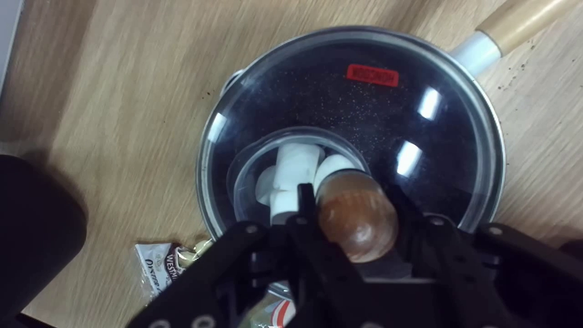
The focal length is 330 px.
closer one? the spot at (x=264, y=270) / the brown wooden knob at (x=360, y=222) Pretty sure it's the spot at (x=264, y=270).
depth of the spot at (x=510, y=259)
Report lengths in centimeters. About 11.1 cm from the camera.
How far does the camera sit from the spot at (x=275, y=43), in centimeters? Looks like 24.7 cm.
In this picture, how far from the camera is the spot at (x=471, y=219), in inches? 7.5 in, roughly.
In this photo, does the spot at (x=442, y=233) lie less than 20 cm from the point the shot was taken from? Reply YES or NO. YES
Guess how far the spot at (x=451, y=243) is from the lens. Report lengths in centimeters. 10.4 cm or so.
